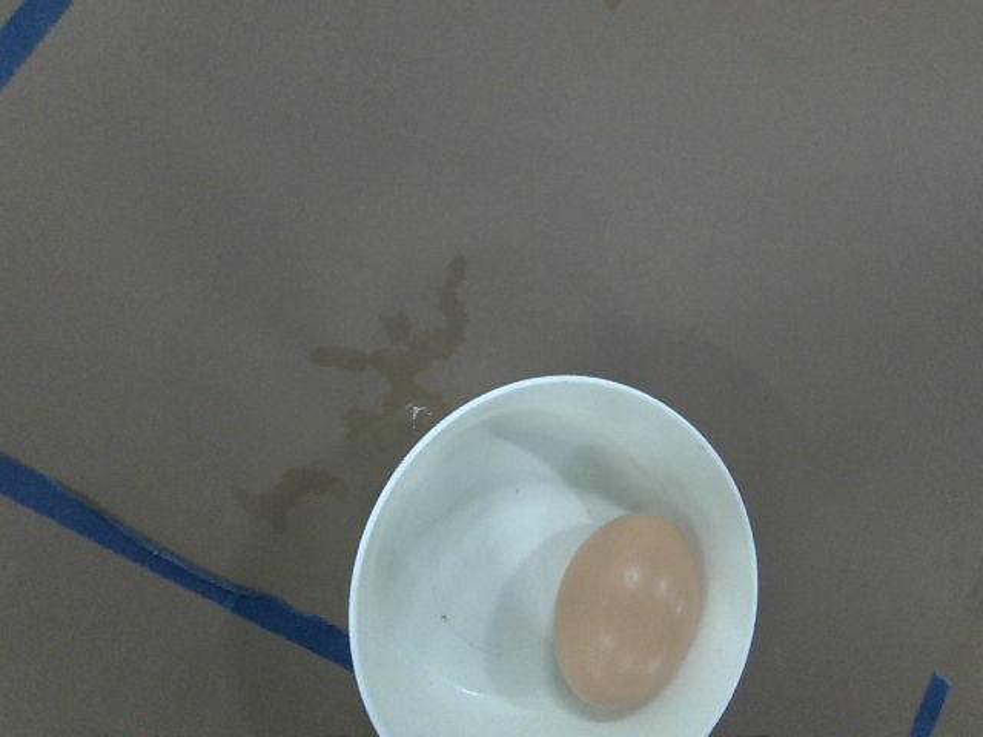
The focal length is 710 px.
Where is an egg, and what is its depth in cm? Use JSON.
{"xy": [630, 599], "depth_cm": 21.4}
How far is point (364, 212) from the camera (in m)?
0.230
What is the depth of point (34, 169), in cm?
20.2
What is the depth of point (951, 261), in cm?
30.2
